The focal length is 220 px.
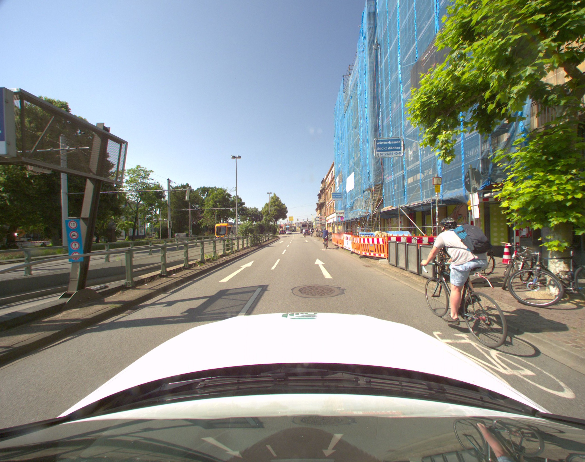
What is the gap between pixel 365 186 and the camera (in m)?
17.6

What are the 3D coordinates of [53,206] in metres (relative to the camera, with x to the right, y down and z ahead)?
(-23.23, -2.24, 20.95)

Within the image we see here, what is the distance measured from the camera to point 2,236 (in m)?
34.4

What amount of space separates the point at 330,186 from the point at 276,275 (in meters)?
48.5

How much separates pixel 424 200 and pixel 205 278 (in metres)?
9.94

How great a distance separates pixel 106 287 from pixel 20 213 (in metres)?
29.9

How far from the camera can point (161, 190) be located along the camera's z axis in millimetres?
19076

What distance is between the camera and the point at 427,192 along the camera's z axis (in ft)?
34.2

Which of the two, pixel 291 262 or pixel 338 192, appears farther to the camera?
pixel 338 192

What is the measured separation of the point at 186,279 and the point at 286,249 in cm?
1070

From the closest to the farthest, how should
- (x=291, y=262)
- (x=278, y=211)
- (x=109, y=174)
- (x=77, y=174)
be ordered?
(x=77, y=174) < (x=109, y=174) < (x=291, y=262) < (x=278, y=211)

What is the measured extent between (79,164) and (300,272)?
6457 mm

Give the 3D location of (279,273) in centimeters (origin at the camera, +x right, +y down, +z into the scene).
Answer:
(-61, 155, 783)

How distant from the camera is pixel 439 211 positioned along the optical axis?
12.6 m

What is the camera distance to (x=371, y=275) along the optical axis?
7.44m

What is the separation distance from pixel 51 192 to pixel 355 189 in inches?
1196

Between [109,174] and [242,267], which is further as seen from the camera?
[242,267]

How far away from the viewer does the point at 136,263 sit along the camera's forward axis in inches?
472

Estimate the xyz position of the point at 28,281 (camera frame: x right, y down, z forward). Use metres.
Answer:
(-8.79, 1.68, 7.18)

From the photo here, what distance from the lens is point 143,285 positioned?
6.20 m

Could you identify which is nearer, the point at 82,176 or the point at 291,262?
the point at 82,176

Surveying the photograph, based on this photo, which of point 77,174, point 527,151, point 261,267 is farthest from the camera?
point 261,267

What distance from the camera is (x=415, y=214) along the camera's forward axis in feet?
51.1
